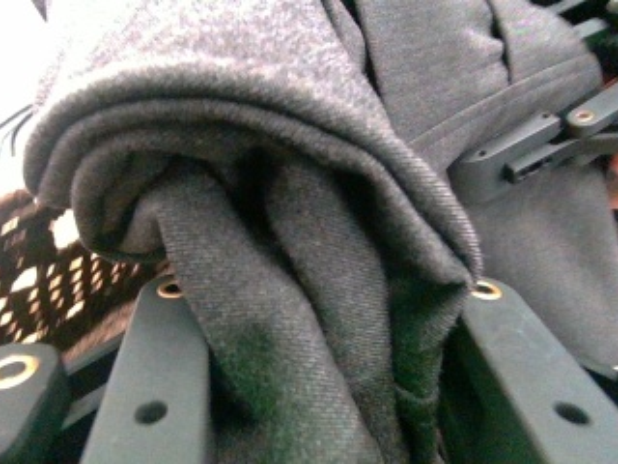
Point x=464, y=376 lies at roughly 3 inches from the camera.
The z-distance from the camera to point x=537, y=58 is 6 inches.
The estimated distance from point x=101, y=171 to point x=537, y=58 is 6 inches.
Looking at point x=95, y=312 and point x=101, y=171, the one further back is point x=95, y=312.
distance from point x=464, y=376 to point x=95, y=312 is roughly 10 inches
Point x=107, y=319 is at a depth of 11 inches.
